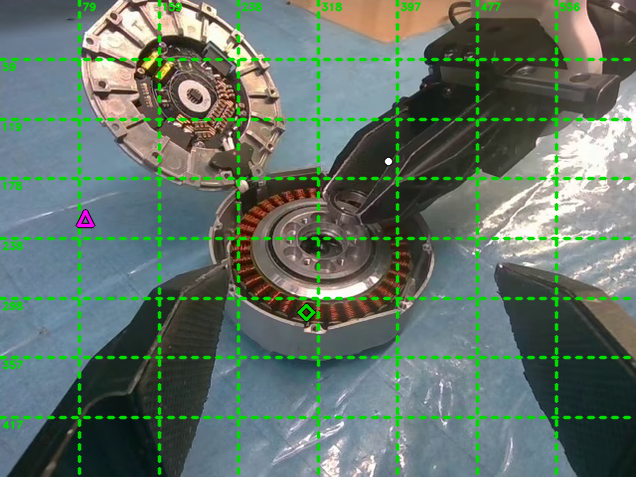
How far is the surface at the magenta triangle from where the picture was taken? 20.0cm
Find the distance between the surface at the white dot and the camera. 17.1cm
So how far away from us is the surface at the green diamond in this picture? 14.5cm
